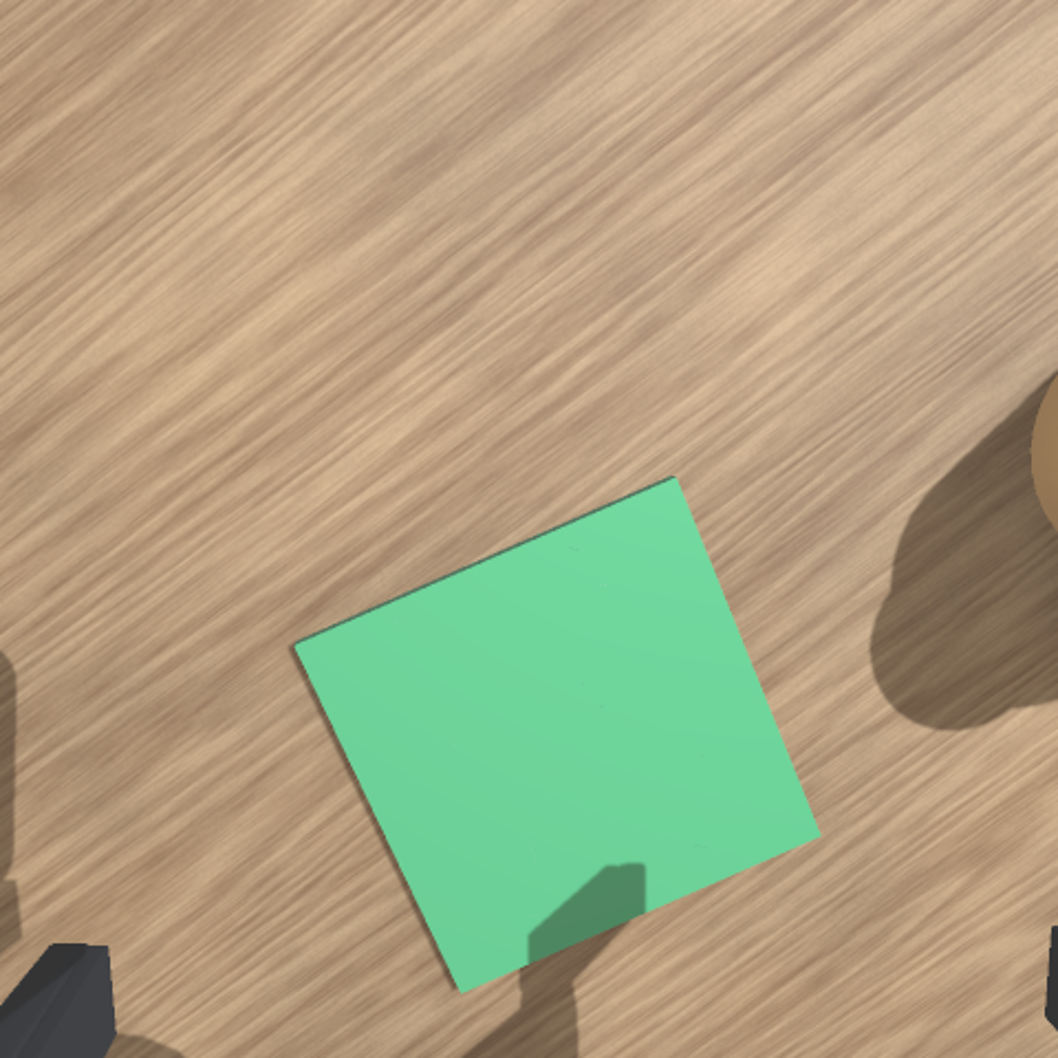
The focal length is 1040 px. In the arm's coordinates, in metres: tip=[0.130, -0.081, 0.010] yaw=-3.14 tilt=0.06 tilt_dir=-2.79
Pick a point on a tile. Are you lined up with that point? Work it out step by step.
Tile: pixel (560, 735)
Spot straight below the gripper: (508, 736)
Offset right in the picture ≈ 0.010 m
Offset up in the picture ≈ -0.001 m
Picture right, in the arm's axes = (cos(yaw), sin(yaw)) = (cos(-3.14), sin(-3.14)) = (-1.000, -0.002)
Picture up, in the arm's axes = (-sin(yaw), cos(yaw)) = (0.002, -1.000)
Move = offset right · picture right + offset up · picture up = 0.010 · (-1.000, -0.002) + (-0.001) · (0.002, -1.000) = (-0.010, 0.001) m
Goal = tip + move = (0.130, -0.081) + (-0.010, 0.001) = (0.120, -0.080) m
Distance to move = √((-0.010)² + 0.001²) = 0.010 m
Lined up (within 0.02 m)? 0.010 < 0.02, so yes
